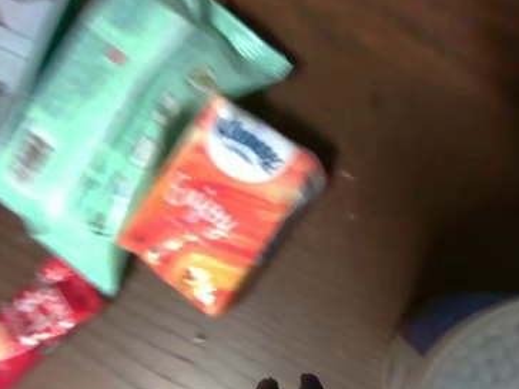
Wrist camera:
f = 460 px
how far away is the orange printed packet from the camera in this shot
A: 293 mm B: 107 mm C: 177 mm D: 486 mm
C
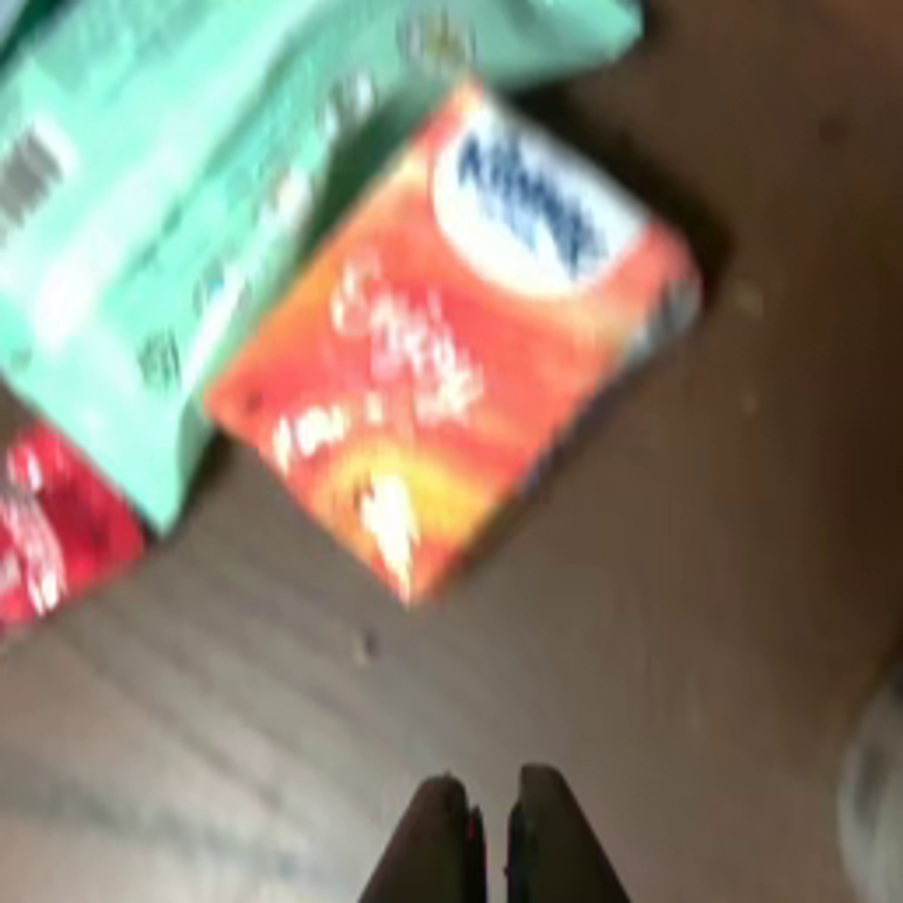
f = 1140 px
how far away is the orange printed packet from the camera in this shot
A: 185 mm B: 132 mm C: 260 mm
A
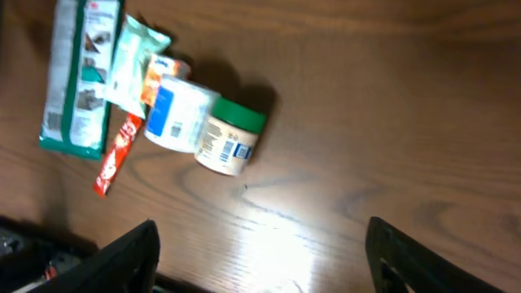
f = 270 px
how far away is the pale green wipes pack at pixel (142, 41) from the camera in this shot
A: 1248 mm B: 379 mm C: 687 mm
B
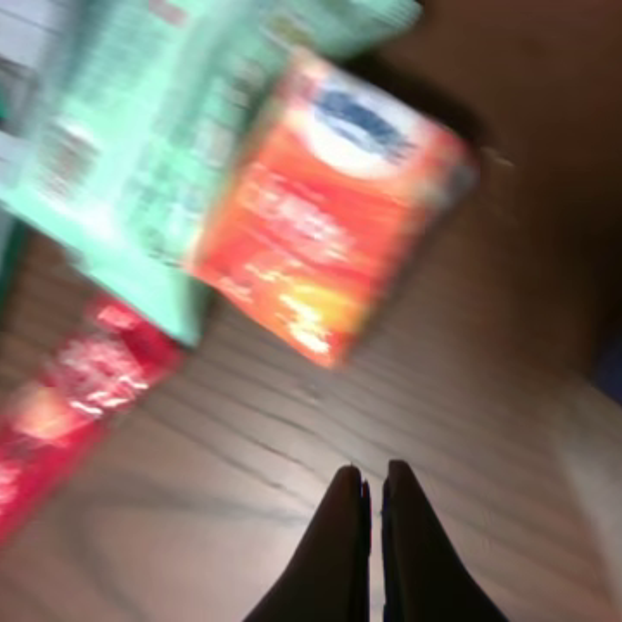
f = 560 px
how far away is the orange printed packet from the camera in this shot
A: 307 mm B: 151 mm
B
